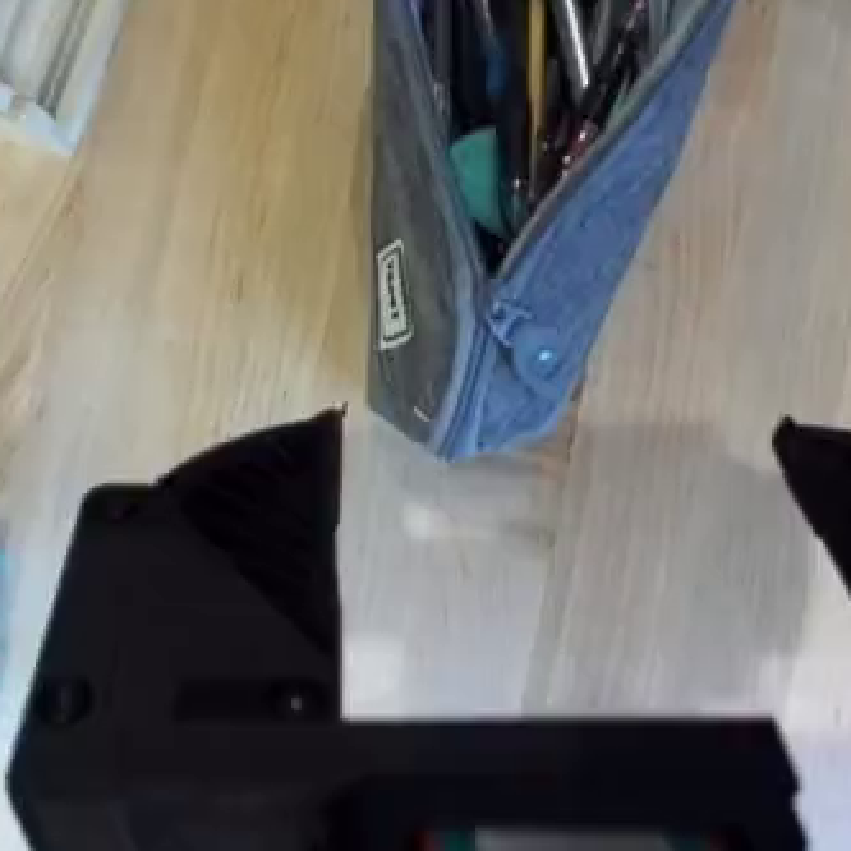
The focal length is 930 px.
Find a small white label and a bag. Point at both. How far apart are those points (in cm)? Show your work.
Small white label: at (389, 261), depth ~ 33.3 cm
Bag: at (486, 330), depth ~ 29.5 cm
Offset in the image plane ~ 4.0 cm
Depth offset = 33.3 - 29.5 = 3.8 cm
Distance = sqrt(offset in the image plane**2 + depth offset**2) = sqrt(4.0**2 + 3.8**2) = 5.5 cm
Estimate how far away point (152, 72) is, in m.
0.42
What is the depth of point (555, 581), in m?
0.36
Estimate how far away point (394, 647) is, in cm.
36.7
